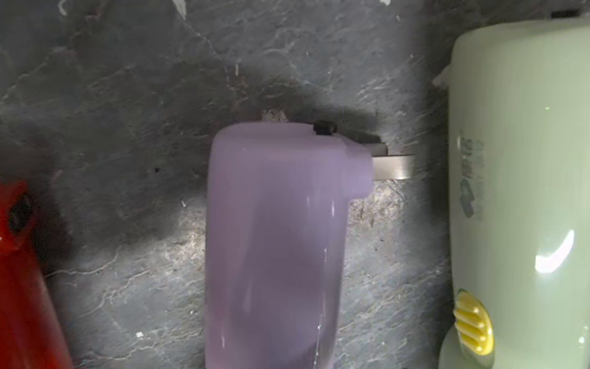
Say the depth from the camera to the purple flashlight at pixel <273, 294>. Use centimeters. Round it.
10 centimeters
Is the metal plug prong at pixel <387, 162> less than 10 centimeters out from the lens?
nope
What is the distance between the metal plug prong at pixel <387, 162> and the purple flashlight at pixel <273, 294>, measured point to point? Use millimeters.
53 millimeters
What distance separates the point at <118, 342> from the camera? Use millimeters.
140 millimeters
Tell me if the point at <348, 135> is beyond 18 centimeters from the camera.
nope
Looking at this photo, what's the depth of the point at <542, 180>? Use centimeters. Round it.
10 centimeters
